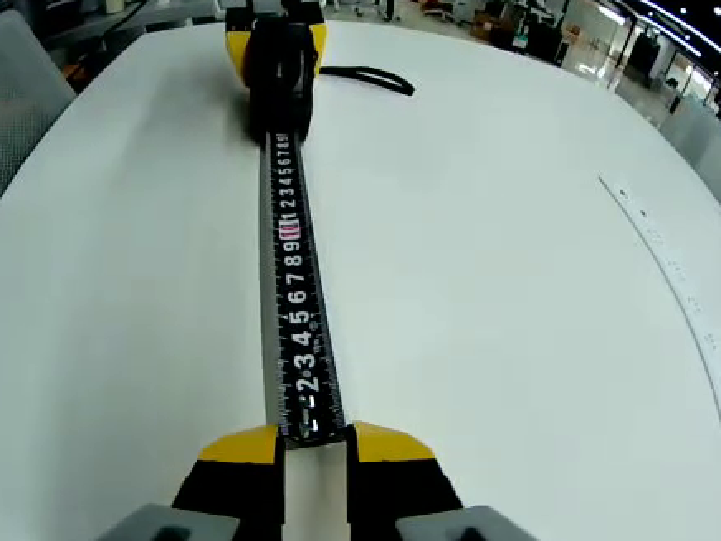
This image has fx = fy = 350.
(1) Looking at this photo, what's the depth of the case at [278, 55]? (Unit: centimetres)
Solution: Roughly 19.8 cm.
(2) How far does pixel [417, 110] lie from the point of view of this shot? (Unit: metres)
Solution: Roughly 0.308 m.
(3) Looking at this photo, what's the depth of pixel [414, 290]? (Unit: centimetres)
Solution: Roughly 18.0 cm.
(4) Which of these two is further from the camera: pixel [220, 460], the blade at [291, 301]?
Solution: The blade at [291, 301].
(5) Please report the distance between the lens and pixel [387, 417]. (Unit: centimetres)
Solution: Roughly 13.8 cm.
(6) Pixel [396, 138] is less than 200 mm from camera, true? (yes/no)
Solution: No.
